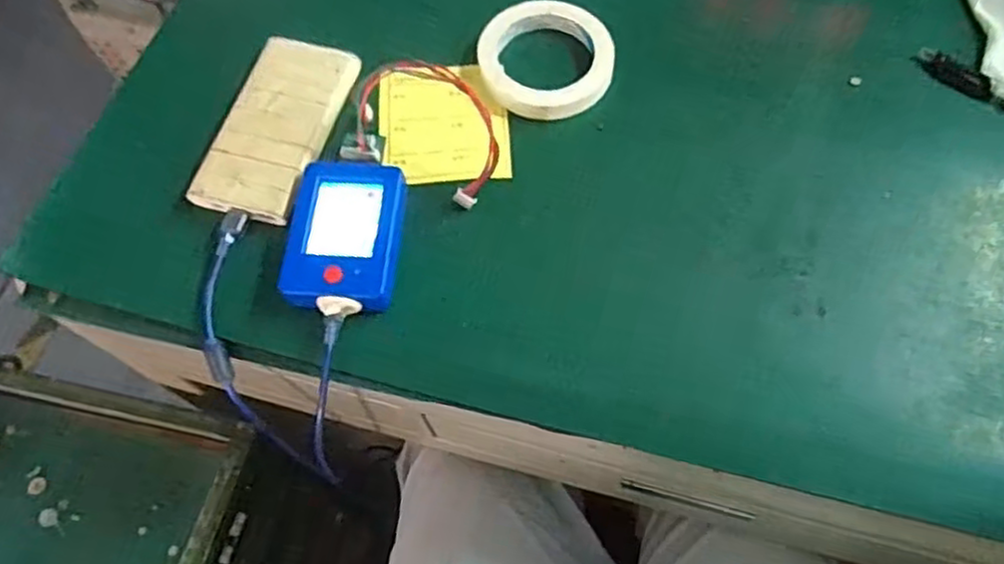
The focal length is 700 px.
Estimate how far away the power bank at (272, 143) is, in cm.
51.1
